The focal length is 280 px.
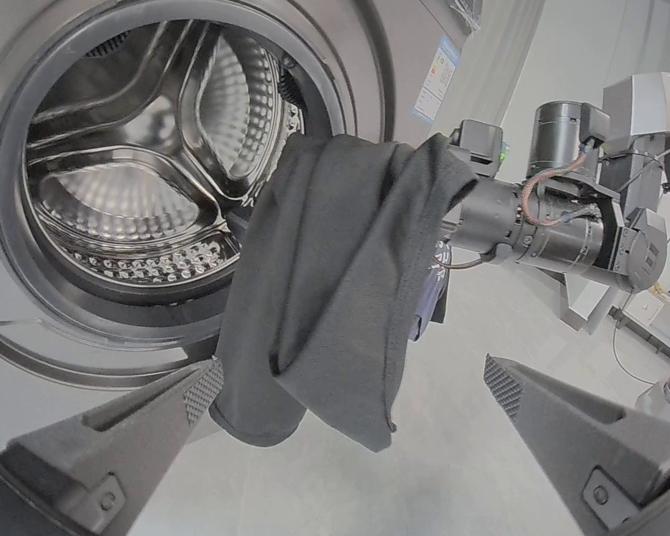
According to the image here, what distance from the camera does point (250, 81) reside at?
0.442m

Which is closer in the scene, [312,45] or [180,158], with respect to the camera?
[312,45]

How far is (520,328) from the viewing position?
1269 millimetres

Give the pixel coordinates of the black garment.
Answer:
[339,261]

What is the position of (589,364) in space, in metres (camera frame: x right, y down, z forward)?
(1.363, 0.585, 1.166)

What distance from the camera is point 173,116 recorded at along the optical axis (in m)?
0.389

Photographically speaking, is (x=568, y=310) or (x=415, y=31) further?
(x=568, y=310)

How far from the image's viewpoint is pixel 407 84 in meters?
0.290

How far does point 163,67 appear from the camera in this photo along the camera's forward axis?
0.332 metres

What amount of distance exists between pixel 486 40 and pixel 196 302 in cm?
180.9

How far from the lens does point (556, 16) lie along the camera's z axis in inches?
49.37

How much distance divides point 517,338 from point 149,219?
1.457 meters

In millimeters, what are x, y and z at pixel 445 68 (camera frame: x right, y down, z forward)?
(157, -279, 315)

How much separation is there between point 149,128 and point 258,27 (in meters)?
0.347

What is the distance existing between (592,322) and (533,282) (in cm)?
62.9

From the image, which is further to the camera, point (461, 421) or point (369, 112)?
point (461, 421)

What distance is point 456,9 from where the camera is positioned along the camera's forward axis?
8.83 inches

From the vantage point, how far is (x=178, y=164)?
1.465 ft
